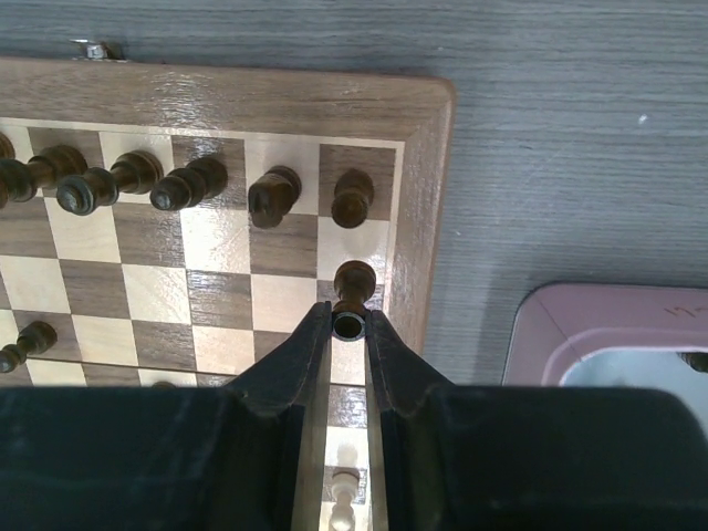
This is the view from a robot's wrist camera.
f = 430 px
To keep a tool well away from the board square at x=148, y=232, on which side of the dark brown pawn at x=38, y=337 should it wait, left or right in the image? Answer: left
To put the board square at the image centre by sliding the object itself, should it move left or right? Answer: right
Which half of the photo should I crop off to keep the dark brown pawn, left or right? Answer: right
